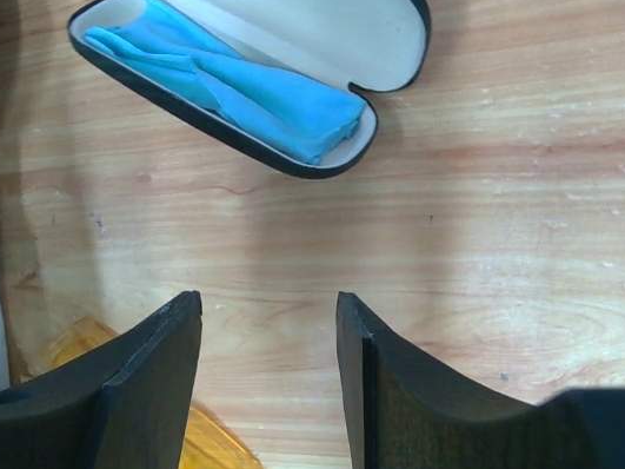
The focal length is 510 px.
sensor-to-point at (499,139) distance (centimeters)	23.3
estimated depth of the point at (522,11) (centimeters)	22.6
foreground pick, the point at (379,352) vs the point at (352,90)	point at (379,352)
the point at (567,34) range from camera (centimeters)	22.2
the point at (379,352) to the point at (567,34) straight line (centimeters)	19.2
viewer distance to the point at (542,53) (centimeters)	22.5
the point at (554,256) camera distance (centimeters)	23.1
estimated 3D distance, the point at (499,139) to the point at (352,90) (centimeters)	7.1
